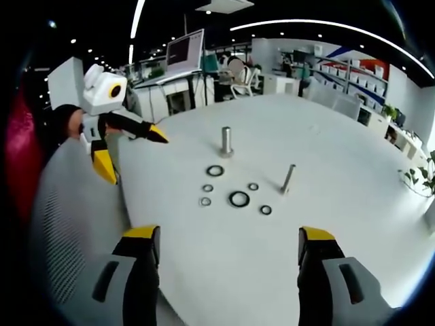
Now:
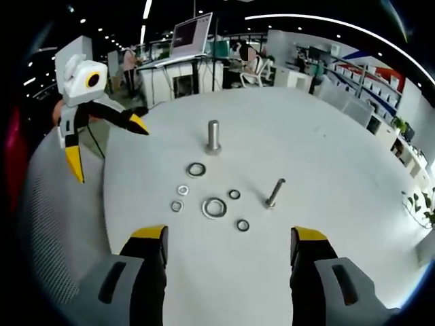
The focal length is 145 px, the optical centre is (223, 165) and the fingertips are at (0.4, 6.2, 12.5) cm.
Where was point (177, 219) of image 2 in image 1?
[207, 211]
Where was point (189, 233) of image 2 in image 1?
[221, 222]
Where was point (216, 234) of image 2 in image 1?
[243, 220]
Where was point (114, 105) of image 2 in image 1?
[133, 116]
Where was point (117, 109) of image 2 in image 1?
[136, 119]
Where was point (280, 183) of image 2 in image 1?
[291, 169]
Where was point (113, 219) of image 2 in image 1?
[141, 218]
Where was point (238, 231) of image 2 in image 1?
[262, 215]
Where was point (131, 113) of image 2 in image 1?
[149, 123]
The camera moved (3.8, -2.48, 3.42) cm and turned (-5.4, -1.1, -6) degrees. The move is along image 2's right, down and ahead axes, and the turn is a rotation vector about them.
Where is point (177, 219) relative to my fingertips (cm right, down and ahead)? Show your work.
In image 1: (207, 211)
Lens distortion: too large to triangulate
Depth ≈ 18.3 cm
Right of the camera ≈ -6.4 cm
Down from the camera ≈ 7.3 cm
From the fingertips = (right, down, depth) - fingertips = (-6.4, 7.3, 18.3) - (0.4, 6.2, 12.5) = (-6.8, 1.1, 5.8) cm
Between the fingers? no
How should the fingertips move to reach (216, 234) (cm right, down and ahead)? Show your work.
In image 1: (243, 220)
Lens distortion: too large to triangulate
Depth ≈ 17.1 cm
Right of the camera ≈ -0.9 cm
Down from the camera ≈ 8.8 cm
From the fingertips = (right, down, depth) - fingertips = (-0.9, 8.8, 17.1) - (0.4, 6.2, 12.5) = (-1.3, 2.6, 4.6) cm
Between the fingers? no
